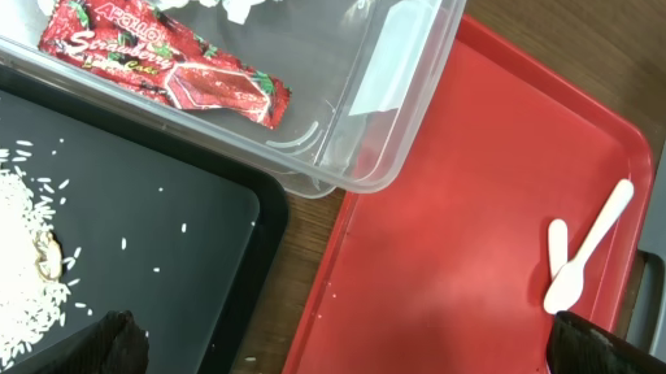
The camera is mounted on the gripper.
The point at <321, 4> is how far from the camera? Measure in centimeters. Somewhere near 29.0 centimeters.
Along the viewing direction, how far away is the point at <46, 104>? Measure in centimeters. Maybe 23.7 centimeters.
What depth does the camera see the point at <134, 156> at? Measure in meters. 0.254 meters, roughly.
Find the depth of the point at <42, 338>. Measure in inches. It's 9.4 inches away.
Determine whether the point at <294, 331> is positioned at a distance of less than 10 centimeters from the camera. no
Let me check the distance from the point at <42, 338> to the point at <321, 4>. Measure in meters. About 0.266 meters, straight-line.
